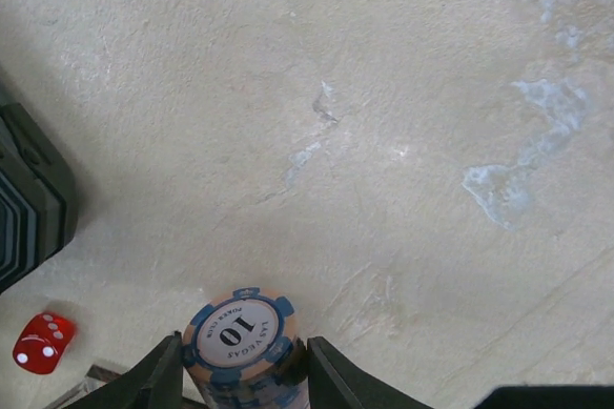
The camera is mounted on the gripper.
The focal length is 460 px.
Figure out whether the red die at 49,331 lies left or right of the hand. Left.
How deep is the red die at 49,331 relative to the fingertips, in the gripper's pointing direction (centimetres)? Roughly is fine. 2 centimetres.
